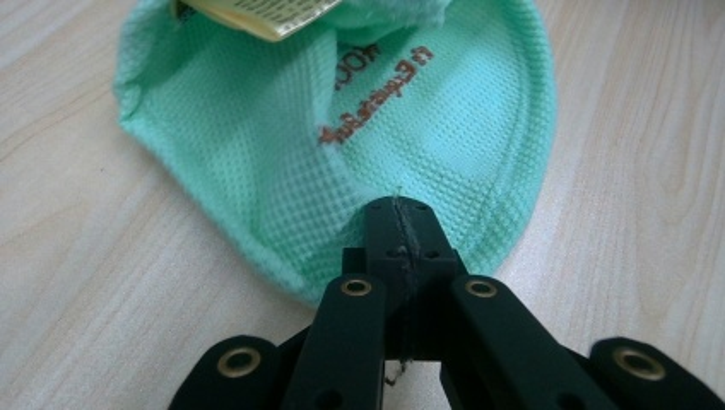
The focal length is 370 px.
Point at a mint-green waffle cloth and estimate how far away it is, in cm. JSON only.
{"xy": [368, 110], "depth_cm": 11.3}
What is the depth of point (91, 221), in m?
0.106
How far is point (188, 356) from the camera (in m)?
0.097
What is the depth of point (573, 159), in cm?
13.7
